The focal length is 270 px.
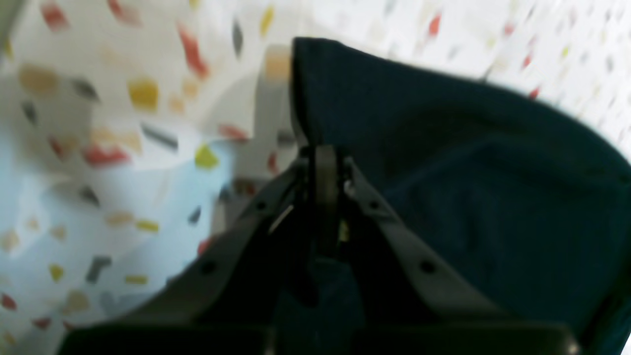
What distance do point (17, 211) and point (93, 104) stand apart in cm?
5.5

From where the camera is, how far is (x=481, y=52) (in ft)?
0.54

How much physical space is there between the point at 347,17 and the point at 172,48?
0.08 meters

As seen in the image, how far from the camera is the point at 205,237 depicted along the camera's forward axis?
141 millimetres

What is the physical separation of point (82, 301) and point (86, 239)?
0.111ft

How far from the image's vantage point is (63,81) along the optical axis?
103mm

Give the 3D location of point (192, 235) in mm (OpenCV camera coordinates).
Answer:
(-66, 29, 138)

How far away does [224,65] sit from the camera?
0.12 meters

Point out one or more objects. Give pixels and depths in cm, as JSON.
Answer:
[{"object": "cloth", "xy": [98, 98], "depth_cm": 10.9}]

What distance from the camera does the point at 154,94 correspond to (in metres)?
0.12

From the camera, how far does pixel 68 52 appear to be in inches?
3.96

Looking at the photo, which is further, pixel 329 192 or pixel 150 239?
pixel 150 239

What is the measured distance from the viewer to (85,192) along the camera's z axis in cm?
11.7

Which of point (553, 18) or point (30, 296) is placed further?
point (553, 18)

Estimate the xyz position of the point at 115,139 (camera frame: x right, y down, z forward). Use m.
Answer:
(-0.089, -0.018, 0.116)

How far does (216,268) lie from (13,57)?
0.11 meters

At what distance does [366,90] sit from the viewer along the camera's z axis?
13.8 centimetres

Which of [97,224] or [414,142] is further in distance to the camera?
[414,142]
